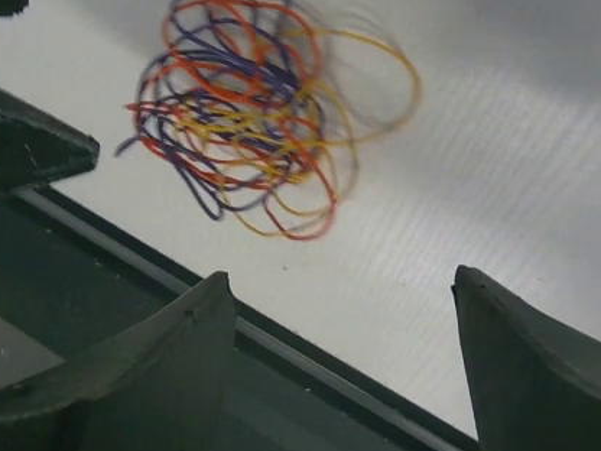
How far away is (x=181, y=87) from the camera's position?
0.840 feet

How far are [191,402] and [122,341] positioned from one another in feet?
0.067

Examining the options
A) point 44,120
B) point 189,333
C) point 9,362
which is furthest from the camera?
point 9,362

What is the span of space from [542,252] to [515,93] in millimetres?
66

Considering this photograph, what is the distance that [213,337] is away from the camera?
0.423 ft

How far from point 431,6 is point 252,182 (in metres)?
0.116

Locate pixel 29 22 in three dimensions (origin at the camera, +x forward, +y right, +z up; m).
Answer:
(0.278, -0.129, 0.097)

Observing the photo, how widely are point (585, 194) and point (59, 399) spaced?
0.181 m

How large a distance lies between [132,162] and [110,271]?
8.8cm

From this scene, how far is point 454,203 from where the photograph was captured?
22.1cm

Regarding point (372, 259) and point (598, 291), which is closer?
point (598, 291)

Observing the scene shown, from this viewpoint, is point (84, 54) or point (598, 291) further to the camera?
point (84, 54)

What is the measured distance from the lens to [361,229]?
25.0 centimetres

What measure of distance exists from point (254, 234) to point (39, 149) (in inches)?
4.99

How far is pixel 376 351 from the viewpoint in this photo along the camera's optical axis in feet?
0.951

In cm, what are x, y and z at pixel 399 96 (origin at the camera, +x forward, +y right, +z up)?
(20.8, 3.7, 4.9)

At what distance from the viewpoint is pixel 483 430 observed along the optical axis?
0.406 feet

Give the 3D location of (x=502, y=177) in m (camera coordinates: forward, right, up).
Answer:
(0.206, 0.076, 0.018)

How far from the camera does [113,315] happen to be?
379mm

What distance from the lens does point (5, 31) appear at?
0.951 feet

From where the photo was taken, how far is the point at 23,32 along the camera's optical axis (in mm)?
284

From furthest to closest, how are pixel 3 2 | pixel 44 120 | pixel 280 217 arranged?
pixel 280 217
pixel 3 2
pixel 44 120

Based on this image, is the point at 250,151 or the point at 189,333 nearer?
the point at 189,333
